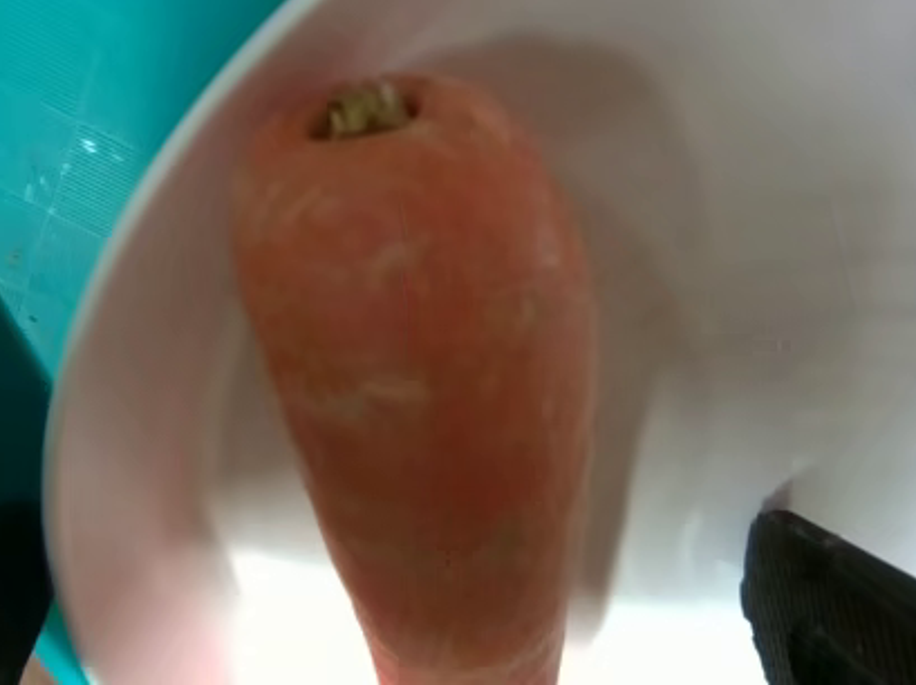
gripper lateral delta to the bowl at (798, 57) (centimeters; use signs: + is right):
4.1
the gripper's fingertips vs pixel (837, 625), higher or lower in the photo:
higher
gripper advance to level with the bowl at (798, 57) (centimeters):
0.5
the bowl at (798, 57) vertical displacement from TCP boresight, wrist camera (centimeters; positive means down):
-6.1
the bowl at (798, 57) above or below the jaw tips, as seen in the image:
above
